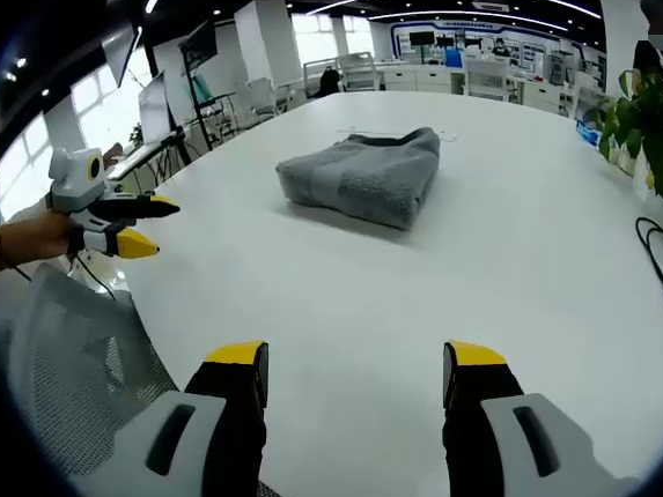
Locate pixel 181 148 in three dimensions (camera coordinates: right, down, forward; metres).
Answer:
(-0.645, -0.409, 0.829)

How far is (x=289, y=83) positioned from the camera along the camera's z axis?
3272 millimetres

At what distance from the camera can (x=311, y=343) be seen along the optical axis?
189 millimetres

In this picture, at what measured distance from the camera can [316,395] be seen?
0.156 metres

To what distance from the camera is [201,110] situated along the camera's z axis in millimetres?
2024

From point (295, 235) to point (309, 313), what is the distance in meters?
0.114

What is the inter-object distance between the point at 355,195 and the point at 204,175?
1.587ft

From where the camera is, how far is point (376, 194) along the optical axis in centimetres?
24.8

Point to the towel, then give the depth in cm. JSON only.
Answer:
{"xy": [365, 175], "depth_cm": 26.3}

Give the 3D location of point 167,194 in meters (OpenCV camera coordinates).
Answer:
(-0.446, -0.137, 0.540)

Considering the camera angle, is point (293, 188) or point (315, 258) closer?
point (315, 258)

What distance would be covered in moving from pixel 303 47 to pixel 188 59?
4.040m

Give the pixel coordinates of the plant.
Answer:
(660, 117)

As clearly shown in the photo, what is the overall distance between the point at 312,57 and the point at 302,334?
6.066 m

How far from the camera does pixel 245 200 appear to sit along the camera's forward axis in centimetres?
38.9

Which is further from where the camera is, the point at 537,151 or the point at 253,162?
the point at 253,162

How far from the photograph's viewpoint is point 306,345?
189 mm

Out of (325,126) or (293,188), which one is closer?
(293,188)

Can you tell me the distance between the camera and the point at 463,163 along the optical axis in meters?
0.343
